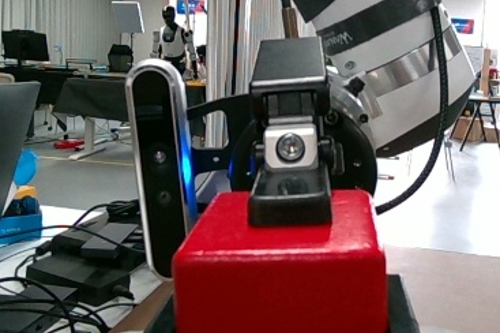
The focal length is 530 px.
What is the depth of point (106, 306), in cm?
90.6
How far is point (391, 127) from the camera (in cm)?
37.6
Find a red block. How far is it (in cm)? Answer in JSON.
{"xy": [282, 305], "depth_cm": 11.6}
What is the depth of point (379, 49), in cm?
37.1
